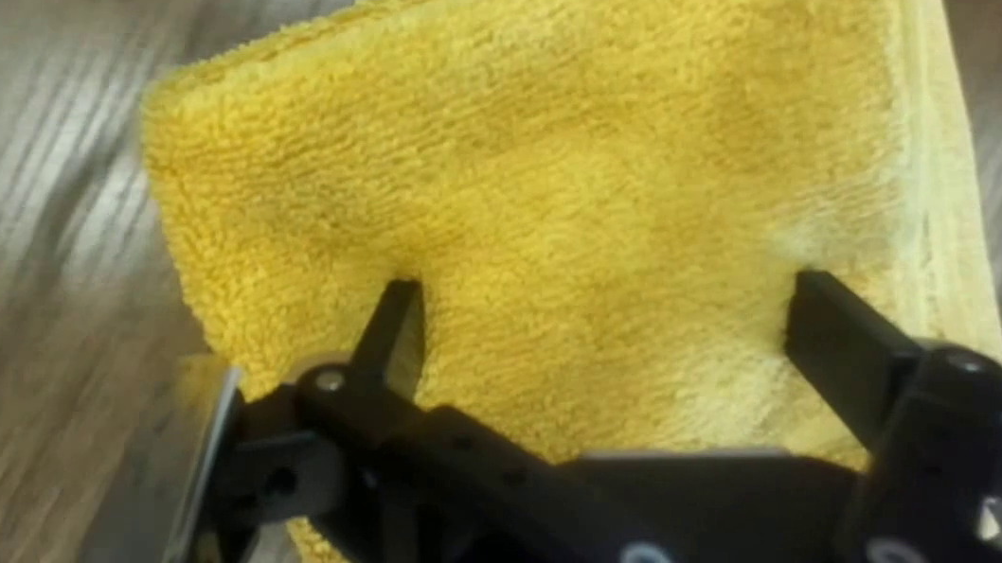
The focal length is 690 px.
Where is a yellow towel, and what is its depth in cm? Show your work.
Location: (544, 195)
Edges: (186, 303), (970, 129)
Size in the image = sqrt((970 - 186)^2 + (303 - 129)^2) = 803 px
Real size: about 18.0 cm
Depth = focal length * real size / size in the image = 690 * 18.0 / 803 = 15.5 cm
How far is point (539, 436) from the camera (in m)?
0.161
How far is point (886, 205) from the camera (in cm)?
15.5
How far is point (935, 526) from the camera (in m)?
0.073
